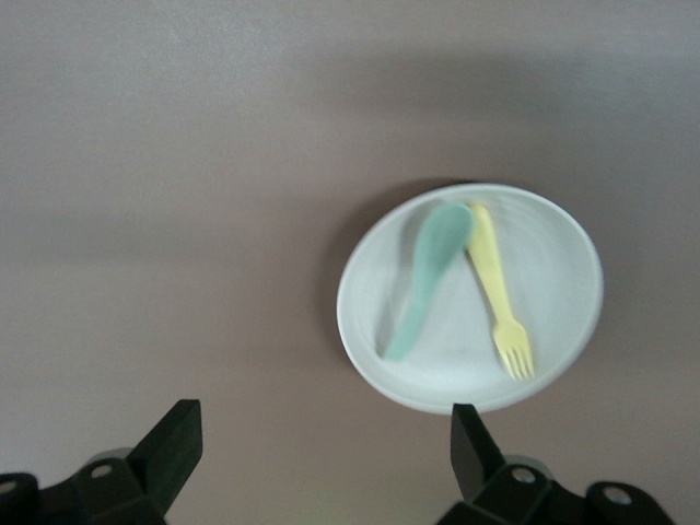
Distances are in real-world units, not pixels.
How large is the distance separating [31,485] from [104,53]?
265 mm

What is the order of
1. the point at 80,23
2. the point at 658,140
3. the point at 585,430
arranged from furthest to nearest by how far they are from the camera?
the point at 585,430 > the point at 658,140 > the point at 80,23

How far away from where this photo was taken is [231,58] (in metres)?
0.269

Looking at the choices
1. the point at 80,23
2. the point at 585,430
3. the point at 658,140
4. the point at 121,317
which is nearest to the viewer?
the point at 80,23

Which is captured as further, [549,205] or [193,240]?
[193,240]

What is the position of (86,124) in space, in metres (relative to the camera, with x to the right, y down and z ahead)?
(-0.181, -0.097, 0.285)

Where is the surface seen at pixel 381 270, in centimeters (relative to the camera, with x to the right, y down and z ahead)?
(2.2, 0.3, 33.1)

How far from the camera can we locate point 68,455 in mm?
414

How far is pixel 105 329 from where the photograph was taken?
35.4cm

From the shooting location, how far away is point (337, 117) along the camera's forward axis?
0.936ft

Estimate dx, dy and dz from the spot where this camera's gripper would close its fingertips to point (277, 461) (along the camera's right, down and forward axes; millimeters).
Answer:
(-66, 131, 256)

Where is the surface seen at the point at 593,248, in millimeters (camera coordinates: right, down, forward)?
(176, -14, 310)

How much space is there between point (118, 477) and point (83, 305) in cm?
29.2

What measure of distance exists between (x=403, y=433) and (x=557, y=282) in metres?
0.200

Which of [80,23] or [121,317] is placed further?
[121,317]

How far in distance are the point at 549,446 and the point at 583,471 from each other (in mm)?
55

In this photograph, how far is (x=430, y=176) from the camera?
0.995ft

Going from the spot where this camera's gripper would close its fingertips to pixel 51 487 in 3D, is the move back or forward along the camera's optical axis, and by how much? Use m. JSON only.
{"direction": "back", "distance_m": 0.058}

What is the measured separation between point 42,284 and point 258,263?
17.6cm

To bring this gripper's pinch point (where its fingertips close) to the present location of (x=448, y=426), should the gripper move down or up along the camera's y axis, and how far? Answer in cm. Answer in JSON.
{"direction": "down", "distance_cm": 8.9}

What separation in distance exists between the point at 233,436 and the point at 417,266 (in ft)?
0.811

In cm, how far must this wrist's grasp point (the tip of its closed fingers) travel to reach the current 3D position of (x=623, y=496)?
10.0

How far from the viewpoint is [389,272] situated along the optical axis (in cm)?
33.3

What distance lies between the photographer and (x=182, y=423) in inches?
5.28

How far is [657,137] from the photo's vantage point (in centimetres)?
29.3

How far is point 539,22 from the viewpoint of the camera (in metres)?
0.262

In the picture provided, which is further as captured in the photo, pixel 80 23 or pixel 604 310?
pixel 604 310
